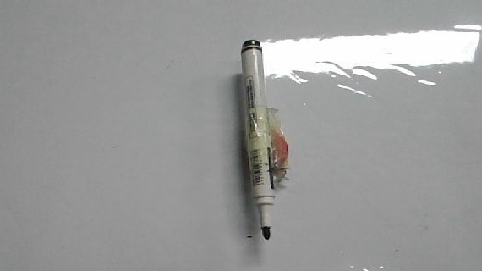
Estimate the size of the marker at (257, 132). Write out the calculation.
Physical span ≈ 13.0 cm
Opposite edges: (251, 40), (265, 238)
Span in pixels = √((265 − 251)² + (238 − 40)²) = 198 px
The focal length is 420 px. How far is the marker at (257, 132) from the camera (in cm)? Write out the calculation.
Distance = focal length × physical span ÷ span in pixels = 420 × 13.0 ÷ 198 = 27.6 cm
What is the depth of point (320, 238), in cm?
27.5
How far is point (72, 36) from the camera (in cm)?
30.2
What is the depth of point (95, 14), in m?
0.307
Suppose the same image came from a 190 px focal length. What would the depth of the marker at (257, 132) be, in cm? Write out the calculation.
Distance = focal length × physical span ÷ span in pixels = 190 × 13.0 ÷ 198 = 12.5 cm
